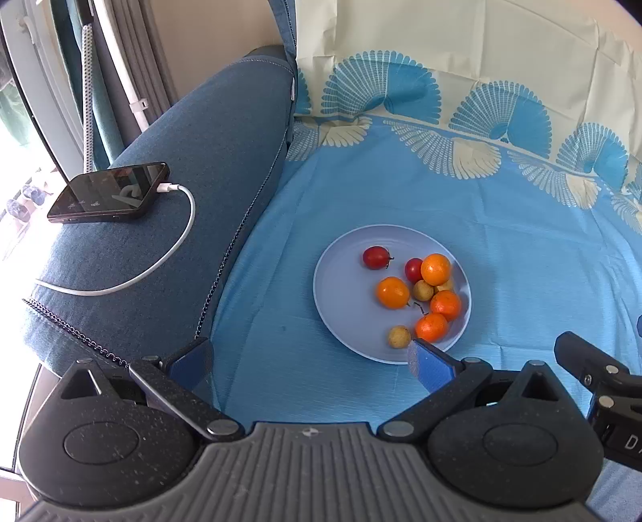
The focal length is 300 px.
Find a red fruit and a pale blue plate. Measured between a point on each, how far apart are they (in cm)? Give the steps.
Red fruit: pixel (376, 257), depth ≈ 36.5 cm
Pale blue plate: pixel (341, 297), depth ≈ 34.9 cm
Difference across the image ≈ 6.6 cm
Depth difference = 36.5 - 34.9 = 1.6 cm
Distance = √(difference across the image² + depth difference²) = √(6.6² + 1.6²) = 6.8 cm
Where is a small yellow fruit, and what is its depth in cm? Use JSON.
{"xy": [398, 336], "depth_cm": 30.5}
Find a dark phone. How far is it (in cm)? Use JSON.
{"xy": [108, 192], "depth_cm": 24.6}
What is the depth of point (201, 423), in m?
0.061
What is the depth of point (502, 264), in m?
0.376
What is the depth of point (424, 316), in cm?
30.6
